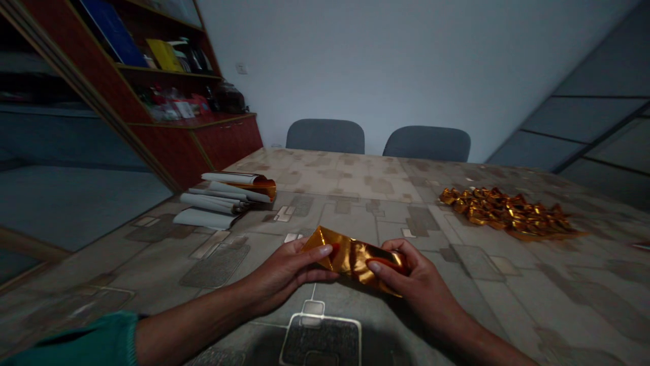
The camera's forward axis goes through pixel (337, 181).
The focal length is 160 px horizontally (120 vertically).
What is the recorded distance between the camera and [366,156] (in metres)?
0.75

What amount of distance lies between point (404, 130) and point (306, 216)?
69.3cm

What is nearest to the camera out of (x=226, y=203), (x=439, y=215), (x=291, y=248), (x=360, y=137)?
(x=291, y=248)

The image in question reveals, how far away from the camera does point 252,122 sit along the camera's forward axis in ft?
5.36

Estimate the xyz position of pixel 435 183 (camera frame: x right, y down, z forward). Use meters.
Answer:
(0.336, 0.010, 0.548)

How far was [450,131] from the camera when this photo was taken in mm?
743

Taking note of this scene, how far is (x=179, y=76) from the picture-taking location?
1082mm

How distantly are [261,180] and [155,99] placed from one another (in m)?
1.35

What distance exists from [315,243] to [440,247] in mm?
254

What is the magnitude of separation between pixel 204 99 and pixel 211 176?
1.58m

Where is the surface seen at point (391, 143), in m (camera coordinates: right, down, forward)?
(0.265, -0.245, 0.784)

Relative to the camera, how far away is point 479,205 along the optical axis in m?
0.41

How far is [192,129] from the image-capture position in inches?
40.21

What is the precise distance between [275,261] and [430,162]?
2.467 ft

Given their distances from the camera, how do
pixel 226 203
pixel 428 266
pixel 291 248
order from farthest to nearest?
pixel 226 203, pixel 291 248, pixel 428 266

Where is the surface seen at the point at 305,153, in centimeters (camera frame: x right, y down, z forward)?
(-14.5, -16.9, 73.5)

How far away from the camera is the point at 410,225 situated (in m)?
0.36

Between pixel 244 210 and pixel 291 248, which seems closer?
pixel 291 248

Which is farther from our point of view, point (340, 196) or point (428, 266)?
point (340, 196)

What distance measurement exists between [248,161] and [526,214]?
87.1 centimetres

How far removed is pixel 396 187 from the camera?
20.16 inches

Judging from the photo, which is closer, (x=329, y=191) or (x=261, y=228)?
(x=261, y=228)

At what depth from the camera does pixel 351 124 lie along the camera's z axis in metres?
0.80
